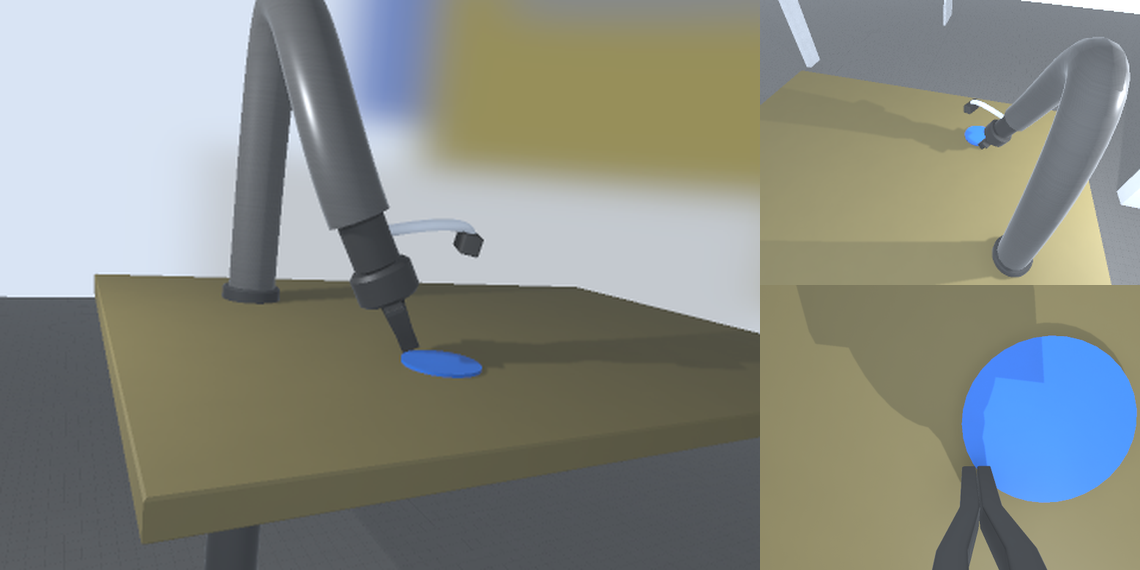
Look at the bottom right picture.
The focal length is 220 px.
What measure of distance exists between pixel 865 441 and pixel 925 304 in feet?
0.290

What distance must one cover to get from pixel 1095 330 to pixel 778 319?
18.0 centimetres

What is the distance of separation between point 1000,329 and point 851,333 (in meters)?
0.085

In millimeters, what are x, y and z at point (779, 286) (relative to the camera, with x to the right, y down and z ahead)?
(-99, -82, 127)

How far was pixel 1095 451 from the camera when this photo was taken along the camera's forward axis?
118 mm

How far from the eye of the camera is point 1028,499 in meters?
0.127

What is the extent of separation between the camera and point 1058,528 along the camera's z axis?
13.2 centimetres

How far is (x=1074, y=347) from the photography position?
11.1 centimetres

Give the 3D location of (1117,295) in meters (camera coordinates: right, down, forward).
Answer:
(0.086, -0.068, 0.108)

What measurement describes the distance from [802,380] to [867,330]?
52mm

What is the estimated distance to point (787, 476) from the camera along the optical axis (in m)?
0.148

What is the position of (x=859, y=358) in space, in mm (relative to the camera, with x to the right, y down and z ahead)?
(-53, -41, 129)

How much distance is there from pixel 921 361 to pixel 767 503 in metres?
0.146

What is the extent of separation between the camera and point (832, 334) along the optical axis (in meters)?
0.128

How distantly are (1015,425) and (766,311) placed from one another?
162 mm

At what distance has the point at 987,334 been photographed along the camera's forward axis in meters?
0.119

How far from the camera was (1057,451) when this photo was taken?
0.396 ft

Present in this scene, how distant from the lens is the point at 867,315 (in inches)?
4.89
